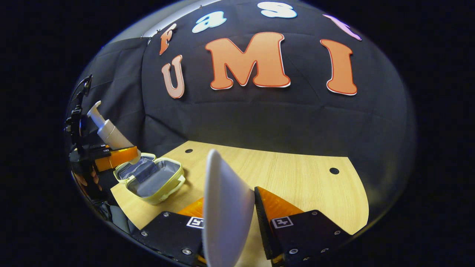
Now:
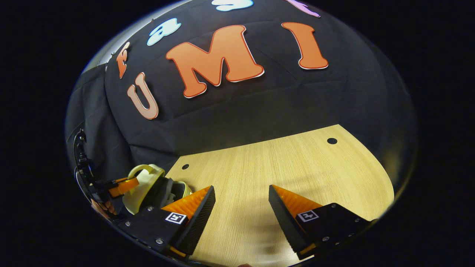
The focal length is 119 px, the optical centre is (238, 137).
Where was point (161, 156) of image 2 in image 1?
[171, 135]
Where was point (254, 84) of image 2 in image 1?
[277, 93]
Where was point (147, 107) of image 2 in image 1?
[175, 87]
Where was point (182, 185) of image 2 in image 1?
[177, 166]
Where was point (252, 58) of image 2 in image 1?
[282, 67]
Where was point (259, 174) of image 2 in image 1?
[252, 179]
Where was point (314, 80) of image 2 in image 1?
[337, 104]
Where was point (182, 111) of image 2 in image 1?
[204, 100]
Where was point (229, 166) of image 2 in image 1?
[227, 163]
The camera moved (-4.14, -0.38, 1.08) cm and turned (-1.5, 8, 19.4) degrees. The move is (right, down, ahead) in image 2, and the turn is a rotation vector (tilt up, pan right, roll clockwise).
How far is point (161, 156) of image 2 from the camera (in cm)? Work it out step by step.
Match in image 1: (171, 135)
Lens distortion: too large to triangulate
Depth ≈ 73.7 cm
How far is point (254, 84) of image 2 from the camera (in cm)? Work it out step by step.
Match in image 1: (277, 93)
Lens distortion: too large to triangulate
Depth ≈ 42.2 cm
